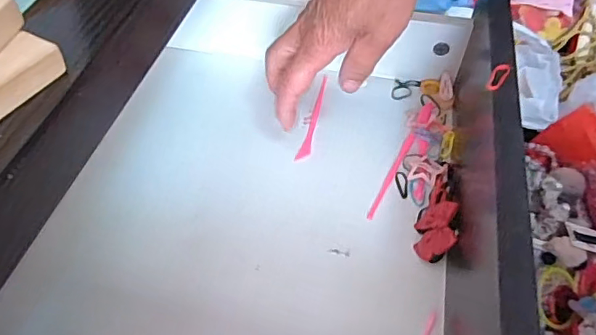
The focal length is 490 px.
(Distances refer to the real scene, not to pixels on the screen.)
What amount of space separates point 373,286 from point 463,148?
0.147 meters

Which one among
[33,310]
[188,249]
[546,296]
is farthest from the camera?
[546,296]

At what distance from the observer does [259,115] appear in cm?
44.0

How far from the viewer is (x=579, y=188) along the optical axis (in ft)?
2.226

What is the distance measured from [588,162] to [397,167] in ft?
1.448

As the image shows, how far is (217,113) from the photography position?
43.8cm

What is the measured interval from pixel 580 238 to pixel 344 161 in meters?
0.385

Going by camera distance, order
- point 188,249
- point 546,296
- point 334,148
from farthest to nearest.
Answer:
point 546,296 → point 334,148 → point 188,249

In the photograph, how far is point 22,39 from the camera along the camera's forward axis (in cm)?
21.0

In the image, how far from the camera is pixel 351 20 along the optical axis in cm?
32.4

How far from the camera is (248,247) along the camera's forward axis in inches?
13.75

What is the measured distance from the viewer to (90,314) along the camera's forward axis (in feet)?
1.013

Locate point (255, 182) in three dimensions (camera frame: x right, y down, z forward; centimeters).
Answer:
(-3.4, 1.2, 38.9)

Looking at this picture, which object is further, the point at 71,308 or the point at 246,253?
the point at 246,253

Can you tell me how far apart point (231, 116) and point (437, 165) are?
178 millimetres

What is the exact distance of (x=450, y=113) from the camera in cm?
43.5

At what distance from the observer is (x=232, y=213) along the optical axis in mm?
367

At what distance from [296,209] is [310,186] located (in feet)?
0.079

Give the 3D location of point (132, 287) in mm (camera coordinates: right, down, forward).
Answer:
(-112, 81, 324)

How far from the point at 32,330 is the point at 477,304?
281 millimetres

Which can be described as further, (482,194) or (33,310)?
(482,194)

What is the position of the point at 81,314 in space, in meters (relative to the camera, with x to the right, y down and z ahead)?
(-0.140, 0.095, 0.307)
